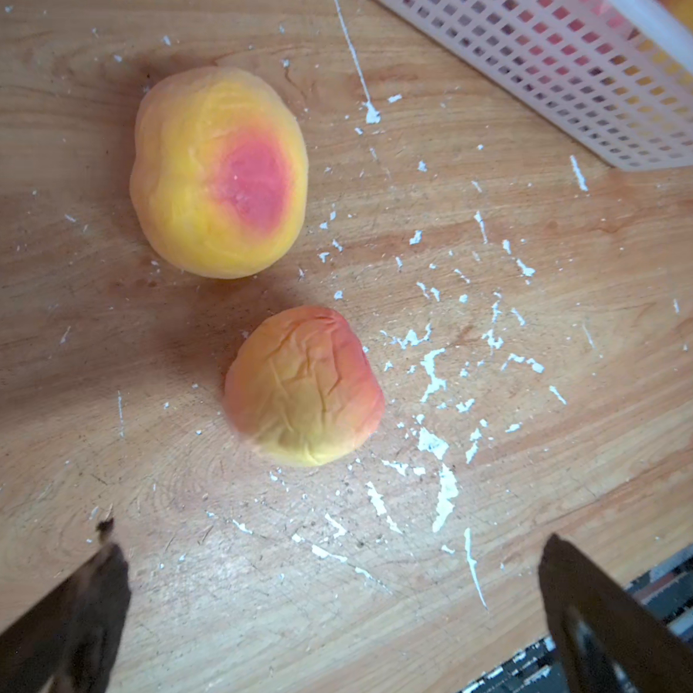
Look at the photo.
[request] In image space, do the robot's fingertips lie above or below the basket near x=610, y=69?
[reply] below
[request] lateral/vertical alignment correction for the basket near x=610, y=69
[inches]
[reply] right 6.2 and up 4.5
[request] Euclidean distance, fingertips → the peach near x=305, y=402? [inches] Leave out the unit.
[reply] 2.6
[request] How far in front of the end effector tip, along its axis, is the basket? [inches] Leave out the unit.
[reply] 7.6
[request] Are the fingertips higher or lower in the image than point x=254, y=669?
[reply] higher
